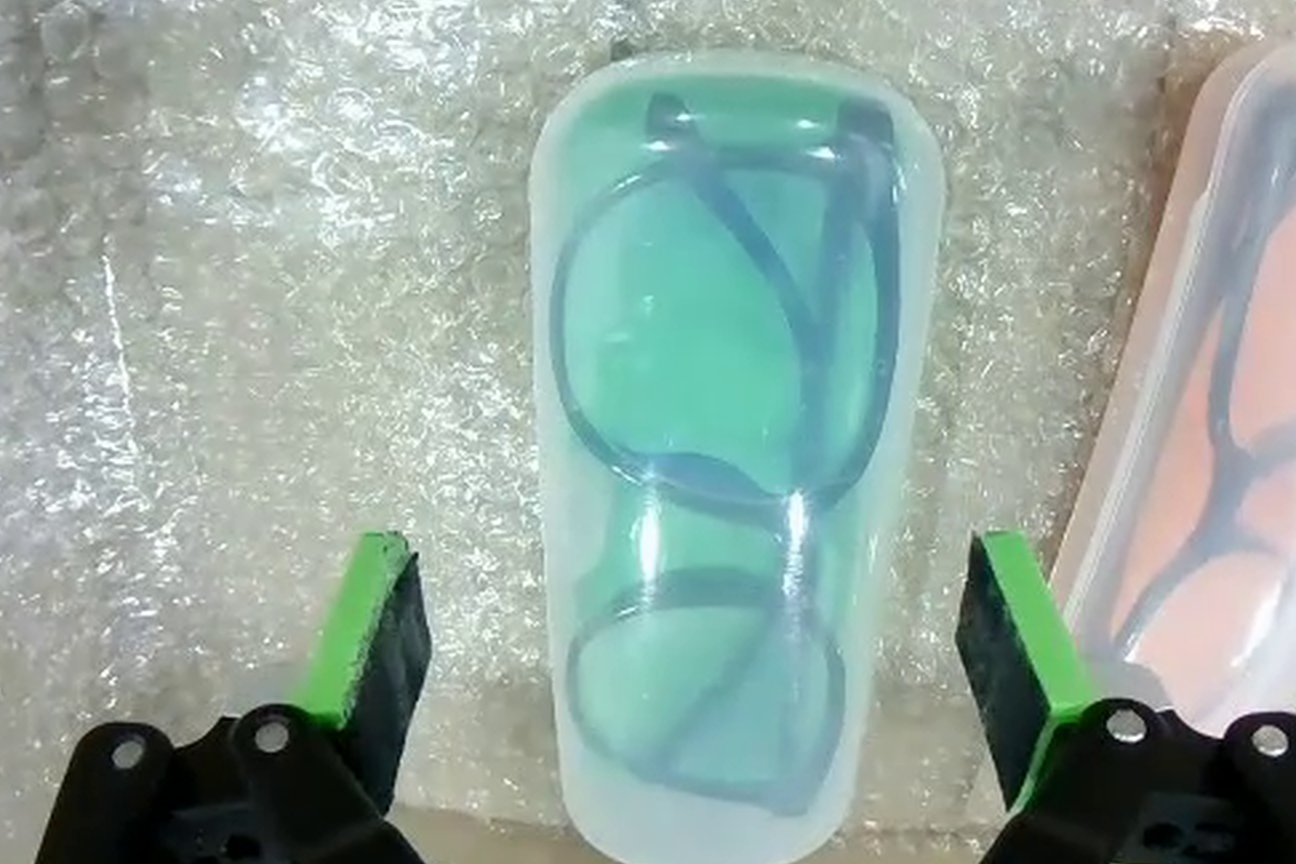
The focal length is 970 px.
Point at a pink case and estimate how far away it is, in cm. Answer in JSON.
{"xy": [1292, 377], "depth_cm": 15.2}
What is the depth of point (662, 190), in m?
0.136
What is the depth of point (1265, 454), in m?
0.157
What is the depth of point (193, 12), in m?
0.142
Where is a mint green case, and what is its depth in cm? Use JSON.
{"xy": [721, 454], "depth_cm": 14.8}
